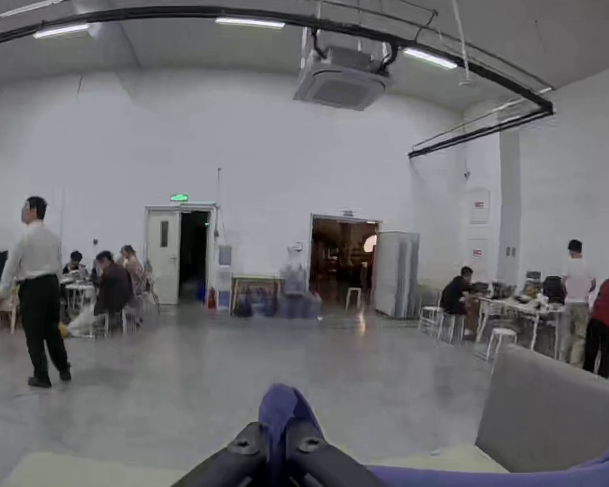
real distance pixel [274, 119] to pixel [298, 154] (m): 0.8
distance camera to pixel [321, 397] (m): 2.8
pixel [3, 183] depth estimate (m): 4.8
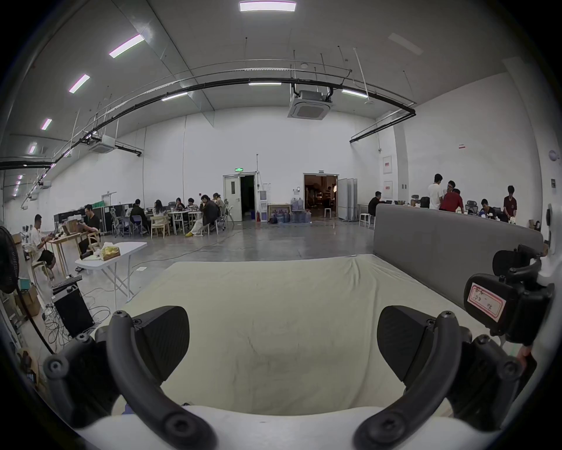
real distance pixel [400, 145] to pixel [314, 218] (m): 5.0
distance camera to pixel [400, 145] (m): 5.3
pixel [314, 218] depth estimate (m): 6.9
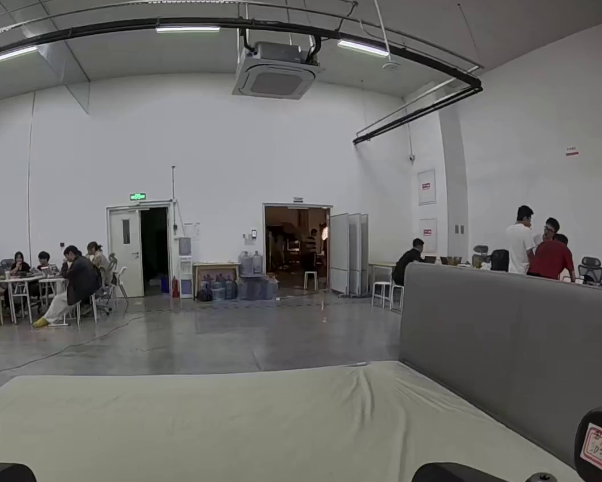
real distance pixel [148, 77] to pixel [410, 151] (m): 6.2
distance camera to pixel [69, 184] (m): 5.5
pixel [353, 298] depth estimate (m): 6.5
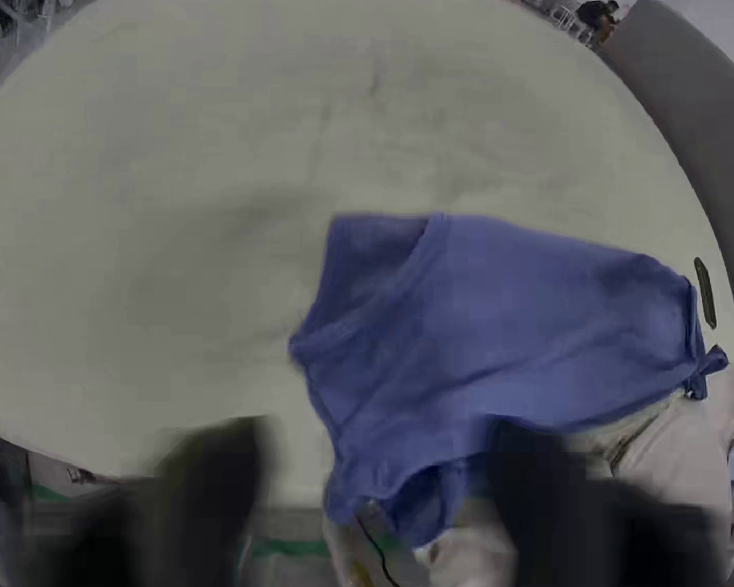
real distance pixel [196, 94] to pixel [582, 86] (m): 0.7
distance camera to pixel [363, 141] (m): 0.2
pixel [196, 94] depth estimate (m): 0.2
